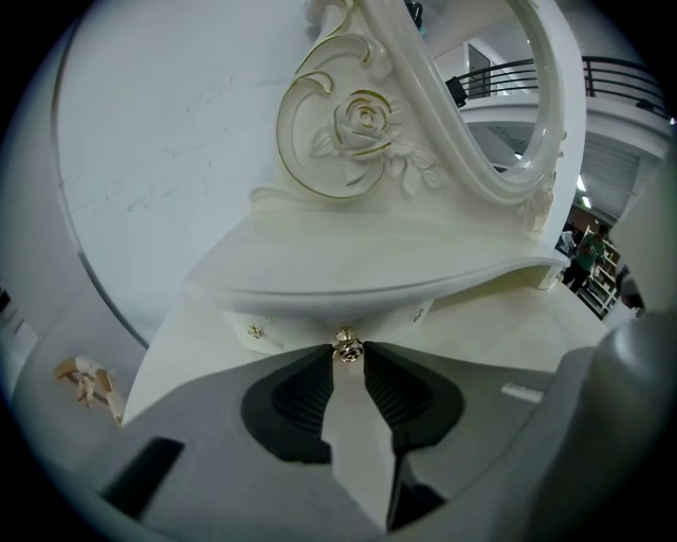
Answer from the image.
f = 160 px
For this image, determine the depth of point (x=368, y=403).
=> ~0.113 meters
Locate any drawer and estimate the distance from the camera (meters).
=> (x=296, y=327), 0.120 meters
